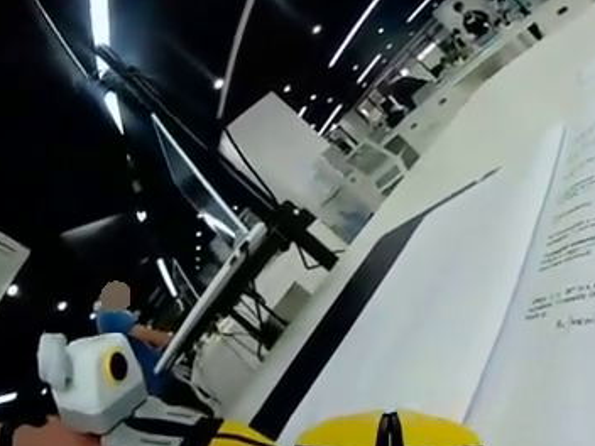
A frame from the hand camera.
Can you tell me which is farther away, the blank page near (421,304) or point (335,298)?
point (335,298)
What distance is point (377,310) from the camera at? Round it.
27 centimeters
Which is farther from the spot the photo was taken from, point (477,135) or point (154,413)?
point (477,135)
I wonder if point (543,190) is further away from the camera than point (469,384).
yes
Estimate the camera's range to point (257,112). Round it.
497 centimeters
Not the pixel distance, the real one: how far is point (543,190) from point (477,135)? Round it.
32 centimeters
